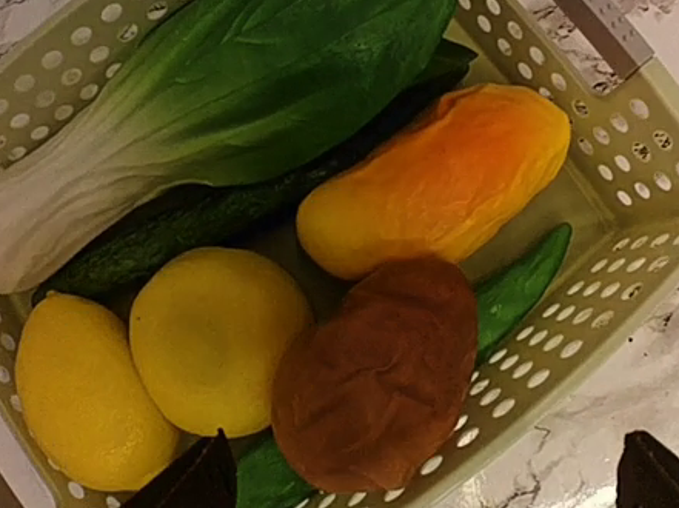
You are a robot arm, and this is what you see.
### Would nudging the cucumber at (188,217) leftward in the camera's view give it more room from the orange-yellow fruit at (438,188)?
yes

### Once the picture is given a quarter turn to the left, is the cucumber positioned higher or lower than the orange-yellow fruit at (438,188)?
lower

